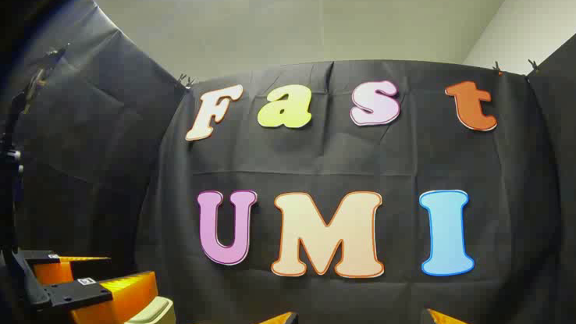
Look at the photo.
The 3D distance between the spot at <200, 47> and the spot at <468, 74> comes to 2392 mm.
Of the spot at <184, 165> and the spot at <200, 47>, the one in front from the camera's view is the spot at <184, 165>.
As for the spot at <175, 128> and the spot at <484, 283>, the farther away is the spot at <175, 128>.
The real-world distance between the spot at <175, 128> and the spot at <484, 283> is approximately 1576 mm.
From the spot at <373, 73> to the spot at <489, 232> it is 855 mm.
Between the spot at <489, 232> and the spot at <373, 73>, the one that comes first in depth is the spot at <489, 232>.
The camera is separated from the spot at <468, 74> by 875 mm.
